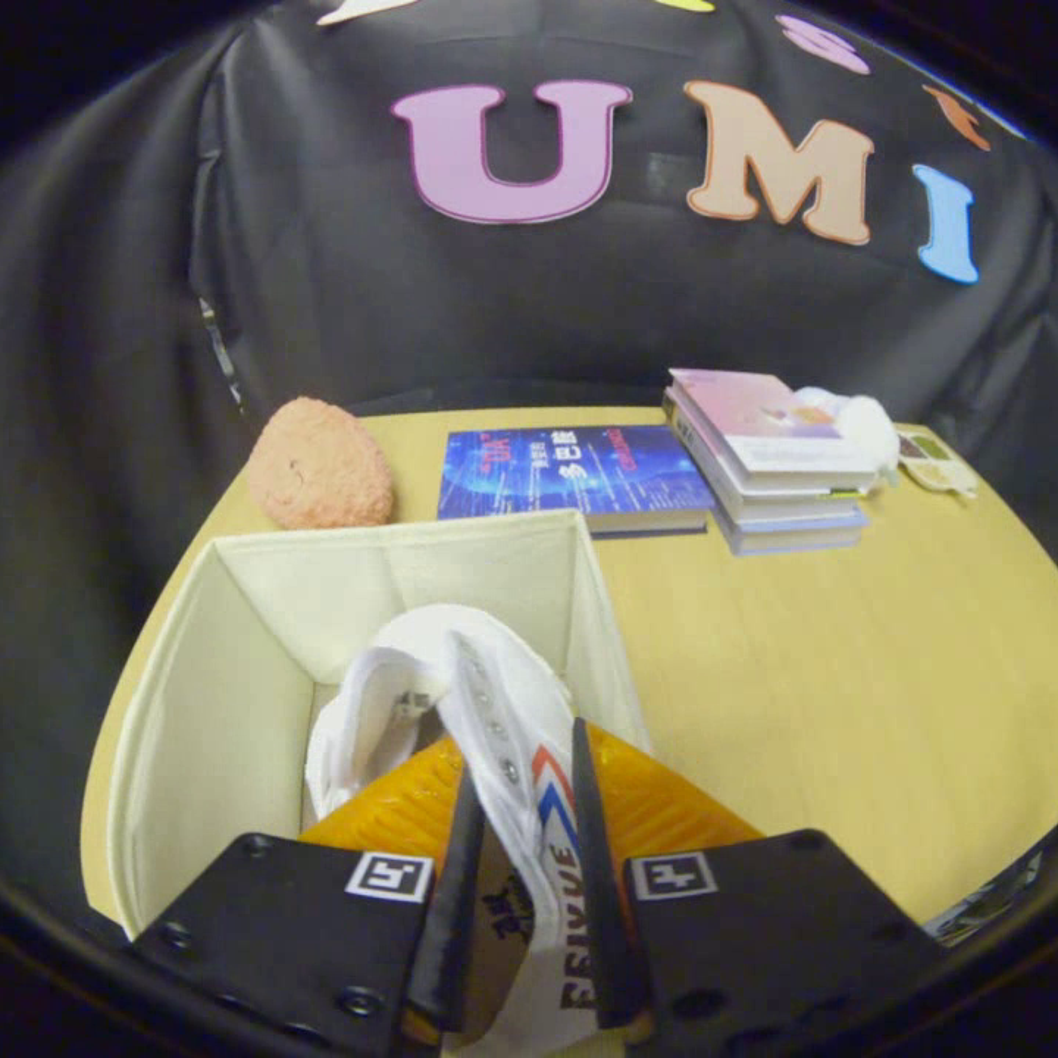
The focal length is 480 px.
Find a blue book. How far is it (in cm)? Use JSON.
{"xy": [569, 475], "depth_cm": 46.8}
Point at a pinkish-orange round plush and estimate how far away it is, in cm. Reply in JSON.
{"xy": [321, 468], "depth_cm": 40.3}
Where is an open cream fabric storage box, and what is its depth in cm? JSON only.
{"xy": [207, 706], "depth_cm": 18.1}
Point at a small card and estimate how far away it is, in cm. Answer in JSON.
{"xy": [936, 468], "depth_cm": 54.7}
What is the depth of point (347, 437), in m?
0.434
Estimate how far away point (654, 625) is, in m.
0.381
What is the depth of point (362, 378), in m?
0.682
